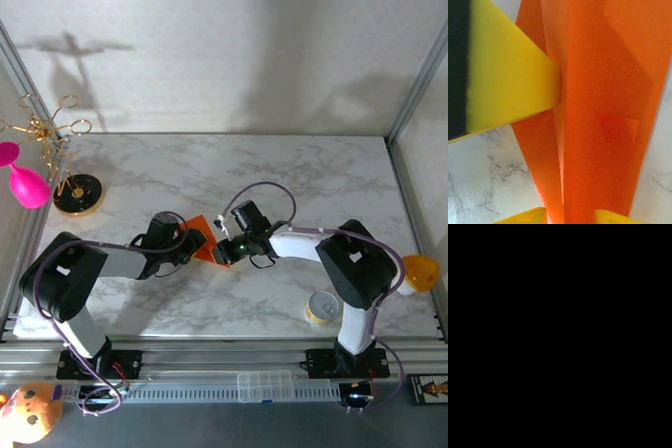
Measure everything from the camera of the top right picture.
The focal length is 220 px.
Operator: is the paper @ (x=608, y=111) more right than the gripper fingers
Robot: yes
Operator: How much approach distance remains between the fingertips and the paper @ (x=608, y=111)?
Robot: about 30 mm
